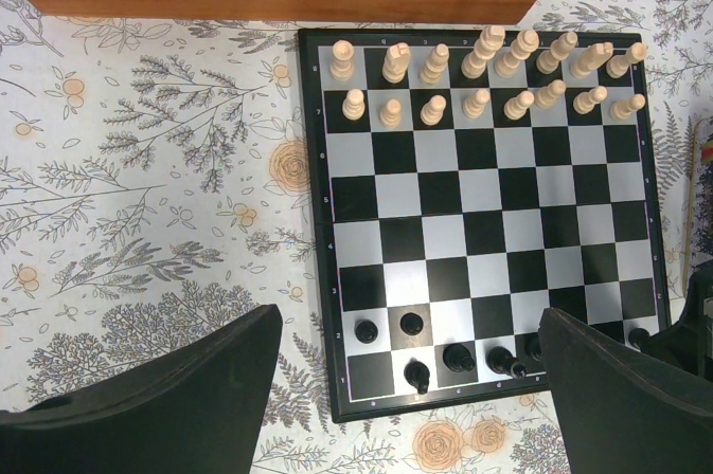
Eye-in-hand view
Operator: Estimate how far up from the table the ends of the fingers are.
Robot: The tips are 19.7 centimetres up.
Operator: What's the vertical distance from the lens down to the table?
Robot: It's 34.4 centimetres up.
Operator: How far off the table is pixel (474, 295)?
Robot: It's 1.7 centimetres up.
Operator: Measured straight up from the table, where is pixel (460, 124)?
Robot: It's 1.7 centimetres up.
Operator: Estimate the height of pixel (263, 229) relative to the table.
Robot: It's 0.0 centimetres up.
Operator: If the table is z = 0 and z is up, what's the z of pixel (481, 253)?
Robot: It's 1.7 centimetres up.
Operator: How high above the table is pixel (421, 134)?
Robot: Its height is 1.7 centimetres.
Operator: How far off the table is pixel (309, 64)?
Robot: It's 1.6 centimetres up.
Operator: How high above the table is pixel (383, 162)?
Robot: It's 1.6 centimetres up.
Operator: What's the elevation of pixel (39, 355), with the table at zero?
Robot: It's 0.0 centimetres up.
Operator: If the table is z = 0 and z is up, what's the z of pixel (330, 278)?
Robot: It's 1.6 centimetres up.
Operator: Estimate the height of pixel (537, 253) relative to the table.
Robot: Its height is 1.7 centimetres.
